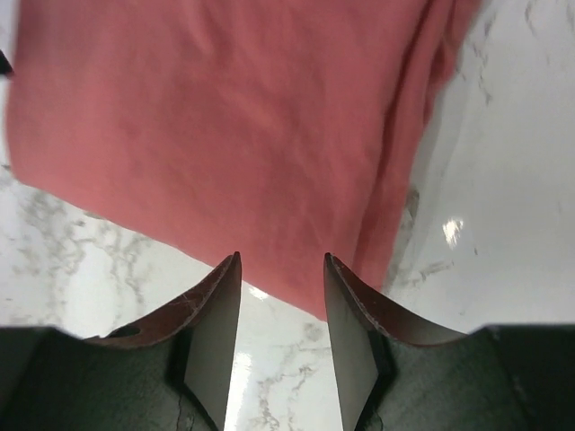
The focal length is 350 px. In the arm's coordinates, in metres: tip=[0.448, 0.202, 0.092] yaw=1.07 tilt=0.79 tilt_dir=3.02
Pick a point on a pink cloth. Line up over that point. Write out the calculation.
Pink cloth: at (252, 127)
Where the gripper would land: (313, 241)
Error right in the picture: about -0.033 m
Error up in the picture: about 0.062 m
Picture right, in the arm's axes = (cos(yaw), sin(yaw)) = (cos(1.07), sin(1.07)) = (0.480, 0.877)
Picture up, in the arm's axes = (-sin(yaw), cos(yaw)) = (-0.877, 0.480)
Move = error right * picture right + error up * picture up = -0.033 * (0.480, 0.877) + 0.062 * (-0.877, 0.480) = (-0.070, 0.001) m
Goal = tip + move = (0.448, 0.202) + (-0.070, 0.001) = (0.378, 0.203) m
Length of the move = sqrt((-0.070)^2 + 0.001^2) = 0.070 m
Lined up to begin with (within 0.02 m)? 0.070 >= 0.02, so no
